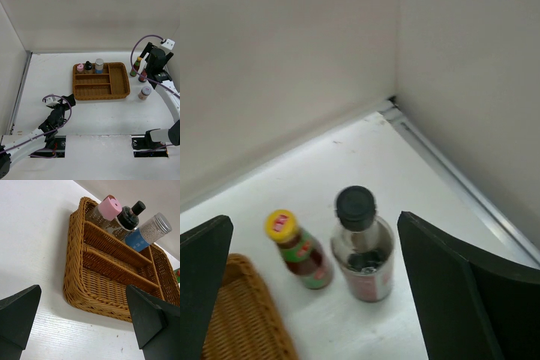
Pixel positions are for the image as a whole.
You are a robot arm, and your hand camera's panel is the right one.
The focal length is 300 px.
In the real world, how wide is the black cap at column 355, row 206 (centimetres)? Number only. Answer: 2.9
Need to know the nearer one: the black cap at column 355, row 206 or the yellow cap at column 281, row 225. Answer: black cap
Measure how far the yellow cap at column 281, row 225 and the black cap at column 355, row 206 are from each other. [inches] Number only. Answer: 3.9
